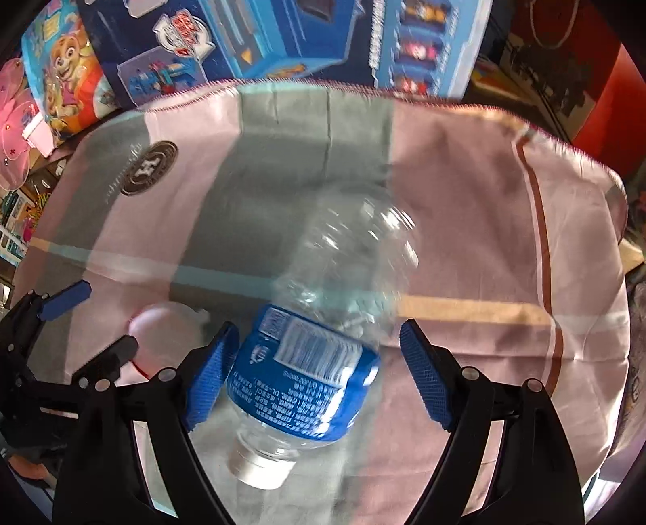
Q: From the camera's point of view, which is nearer: point (353, 462) or point (113, 268)?
A: point (353, 462)
Q: Is there a bottle in this image? Answer yes or no.
A: Yes.
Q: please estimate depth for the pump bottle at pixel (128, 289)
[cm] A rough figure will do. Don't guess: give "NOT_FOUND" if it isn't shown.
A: NOT_FOUND
Q: What distance is the cloth at pixel (464, 202) from the camera at (cm)? A rough figure will do. Don't guess: give "NOT_FOUND" if it isn't shown.
A: 17
Q: Quick one: point (446, 123) or point (274, 326), which is farther out from the camera?
A: point (446, 123)
